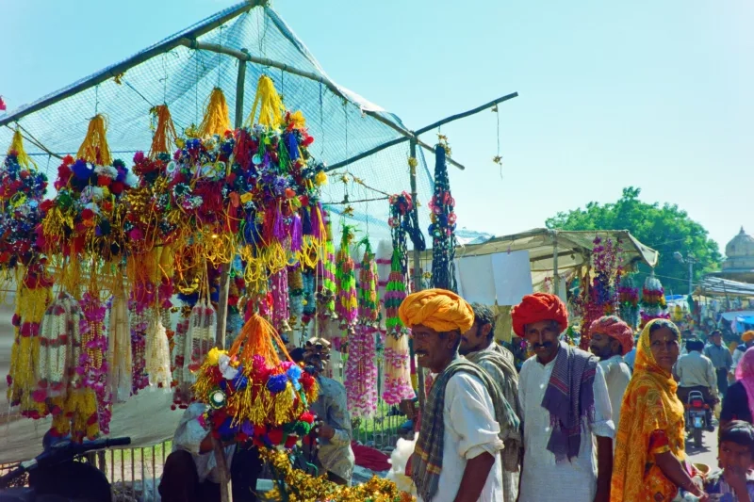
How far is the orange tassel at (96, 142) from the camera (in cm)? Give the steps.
Edge pixels: (98, 113), (98, 165)
Real span ≈ 31.4 cm
Span in the image = 165 - 113 = 52 px
Focal length ≈ 650 px
Distance from the camera = focal length × real span / span in the image = 650 × 31.4 / 52 = 392.5 cm
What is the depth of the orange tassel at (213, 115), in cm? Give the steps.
Edge pixels: (215, 87), (215, 134)
Real span ≈ 27.5 cm
Span in the image = 134 - 87 = 47 px
Distance from the camera = focal length × real span / span in the image = 650 × 27.5 / 47 = 380.3 cm
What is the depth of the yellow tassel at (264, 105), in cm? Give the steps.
Edge pixels: (263, 74), (250, 125)
Real span ≈ 29.6 cm
Span in the image = √((263 - 250)² + (125 - 74)²) = 53 px
Distance from the camera = focal length × real span / span in the image = 650 × 29.6 / 53 = 363.0 cm
